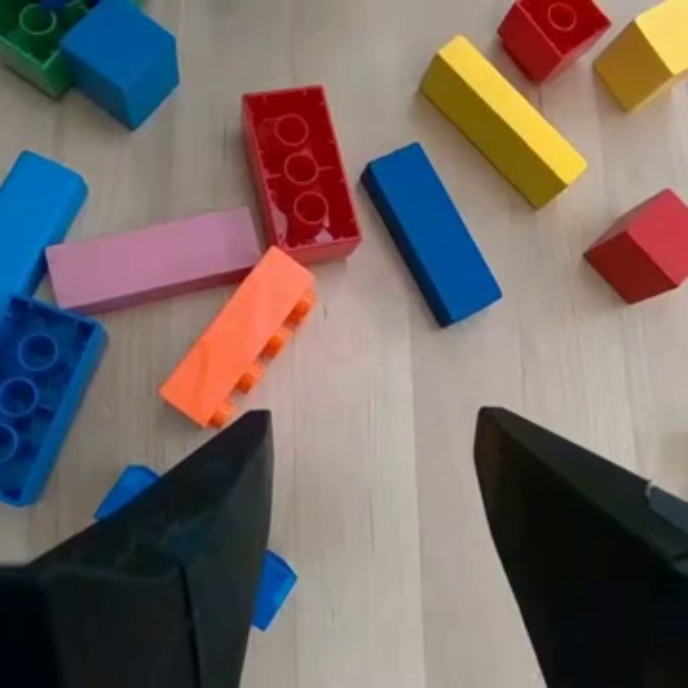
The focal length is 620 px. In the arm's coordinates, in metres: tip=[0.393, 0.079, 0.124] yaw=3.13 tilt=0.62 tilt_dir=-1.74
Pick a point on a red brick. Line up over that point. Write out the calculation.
Red brick: at (299, 171)
Going straight down, the gripper lands at: (301, 477)
Error right in the image ≈ -0.004 m
Error up in the image ≈ 0.113 m
Image right, in the arm's axes = (cos(yaw), sin(yaw)) = (cos(3.13), sin(3.13)) = (-1.000, 0.012)
Image up, in the arm's axes = (-sin(yaw), cos(yaw)) = (-0.012, -1.000)
Move = error right × image right + error up × image up = -0.004 × (-1.000, 0.012) + 0.113 × (-0.012, -1.000) = (0.003, -0.113) m
Target = tip + move = (0.393, 0.079) + (0.003, -0.113) = (0.396, -0.034) m
Length of the move = √(0.003² + (-0.113)²) = 0.113 m
Lined up before the move (within 0.02 m)? 0.113 ≥ 0.02, so no
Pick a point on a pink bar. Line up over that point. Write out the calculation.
Pink bar: at (157, 258)
Going straight down, the gripper lands at: (301, 477)
Error right in the image ≈ -0.055 m
Error up in the image ≈ 0.076 m
Image right, in the arm's axes = (cos(yaw), sin(yaw)) = (cos(3.13), sin(3.13)) = (-1.000, 0.012)
Image up, in the arm's axes = (-sin(yaw), cos(yaw)) = (-0.012, -1.000)
Move = error right × image right + error up × image up = -0.055 × (-1.000, 0.012) + 0.076 × (-0.012, -1.000) = (0.054, -0.077) m
Target = tip + move = (0.393, 0.079) + (0.054, -0.077) = (0.447, 0.002) m
Length of the move = √(0.054² + (-0.077)²) = 0.094 m
Lined up before the move (within 0.02 m)? 0.094 ≥ 0.02, so no
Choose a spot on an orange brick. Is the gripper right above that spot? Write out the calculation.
Orange brick: at (241, 335)
Going straight down, the gripper lands at: (301, 477)
Error right in the image ≈ -0.024 m
Error up in the image ≈ 0.045 m
Image right, in the arm's axes = (cos(yaw), sin(yaw)) = (cos(3.13), sin(3.13)) = (-1.000, 0.012)
Image up, in the arm's axes = (-sin(yaw), cos(yaw)) = (-0.012, -1.000)
Move = error right × image right + error up × image up = -0.024 × (-1.000, 0.012) + 0.045 × (-0.012, -1.000) = (0.023, -0.045) m
Target = tip + move = (0.393, 0.079) + (0.023, -0.045) = (0.416, 0.034) m
Length of the move = √(0.023² + (-0.045)²) = 0.051 m
Lined up (within 0.02 m)? 0.051 ≥ 0.02, so no
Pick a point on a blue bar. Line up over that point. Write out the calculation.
Blue bar: at (430, 232)
Going straight down, the gripper lands at: (301, 477)
Error right in the image ≈ 0.049 m
Error up in the image ≈ 0.094 m
Image right, in the arm's axes = (cos(yaw), sin(yaw)) = (cos(3.13), sin(3.13)) = (-1.000, 0.012)
Image up, in the arm's axes = (-sin(yaw), cos(yaw)) = (-0.012, -1.000)
Move = error right × image right + error up × image up = 0.049 × (-1.000, 0.012) + 0.094 × (-0.012, -1.000) = (-0.050, -0.093) m
Target = tip + move = (0.393, 0.079) + (-0.050, -0.093) = (0.343, -0.014) m
Length of the move = √((-0.050)² + (-0.093)²) = 0.106 m
Lined up before the move (within 0.02 m)? 0.106 ≥ 0.02, so no
